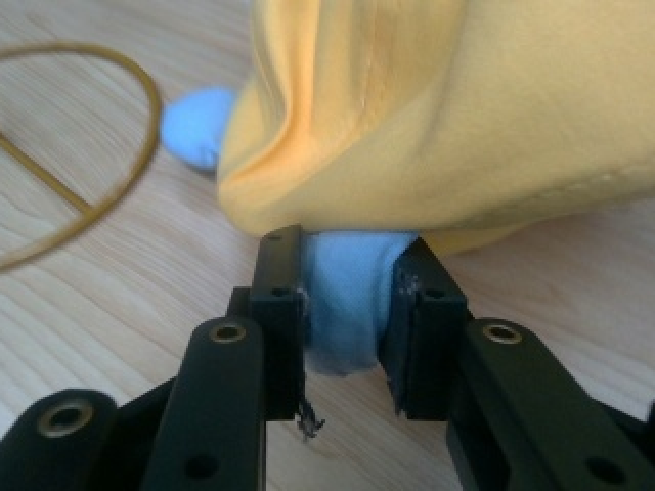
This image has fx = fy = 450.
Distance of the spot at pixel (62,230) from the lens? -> 179 millimetres
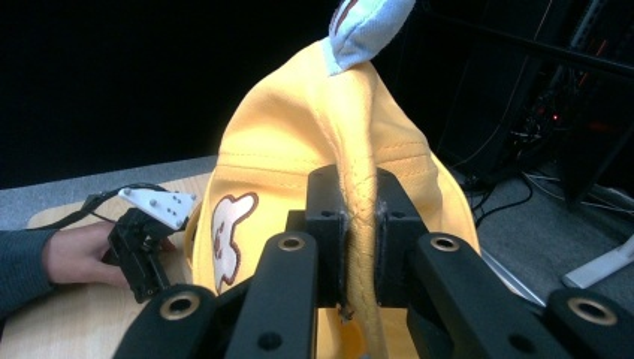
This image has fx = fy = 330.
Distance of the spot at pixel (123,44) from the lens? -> 1120 millimetres
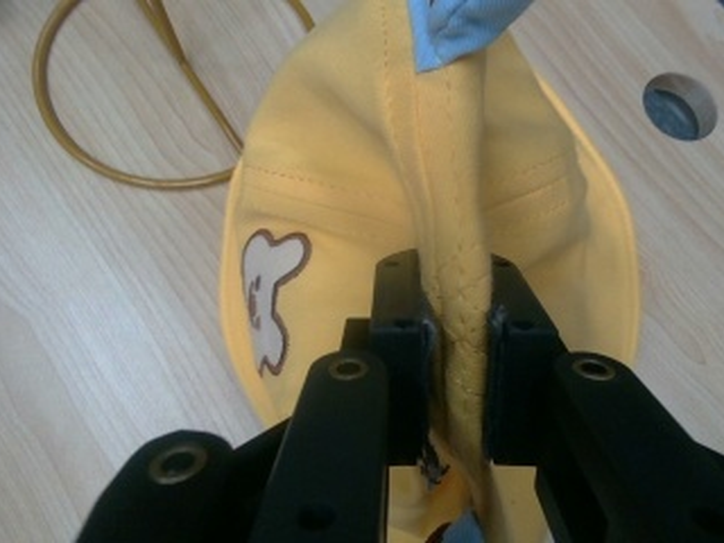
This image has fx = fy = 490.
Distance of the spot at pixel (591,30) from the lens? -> 311 millimetres
